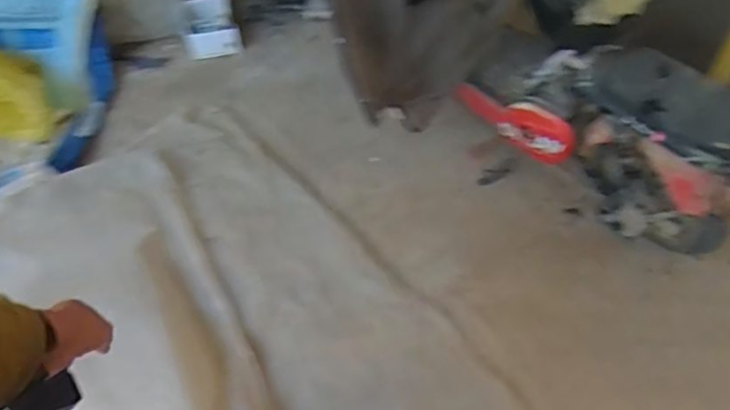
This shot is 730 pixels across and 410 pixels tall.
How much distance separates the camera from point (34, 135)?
2004 millimetres

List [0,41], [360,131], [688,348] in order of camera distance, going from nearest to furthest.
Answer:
[688,348], [360,131], [0,41]

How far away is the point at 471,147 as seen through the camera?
74.53 inches

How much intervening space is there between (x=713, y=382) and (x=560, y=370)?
35.4 cm

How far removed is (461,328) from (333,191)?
2.067 feet

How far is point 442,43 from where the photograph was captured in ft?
5.756

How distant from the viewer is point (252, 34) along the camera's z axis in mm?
2745

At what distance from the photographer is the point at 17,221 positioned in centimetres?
166.8

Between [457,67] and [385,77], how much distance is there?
13.30 inches

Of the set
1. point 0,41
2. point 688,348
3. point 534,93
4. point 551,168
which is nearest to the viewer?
point 688,348

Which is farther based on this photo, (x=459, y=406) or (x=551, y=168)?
(x=551, y=168)

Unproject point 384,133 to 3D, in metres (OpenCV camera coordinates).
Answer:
(0.068, -0.246, 1.994)

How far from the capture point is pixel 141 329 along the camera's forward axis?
1419 millimetres

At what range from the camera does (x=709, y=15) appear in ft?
6.643

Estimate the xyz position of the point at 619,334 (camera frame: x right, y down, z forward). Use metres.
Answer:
(0.635, 0.324, 1.422)

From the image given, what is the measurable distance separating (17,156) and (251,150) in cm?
70.9

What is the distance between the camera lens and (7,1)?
2228 mm

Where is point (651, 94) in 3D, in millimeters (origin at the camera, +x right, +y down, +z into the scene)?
(599, -230, 1177)

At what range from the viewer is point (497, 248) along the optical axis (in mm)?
1582

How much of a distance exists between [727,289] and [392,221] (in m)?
0.909

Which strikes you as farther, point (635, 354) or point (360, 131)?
point (360, 131)

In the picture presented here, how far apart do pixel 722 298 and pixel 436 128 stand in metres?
0.986
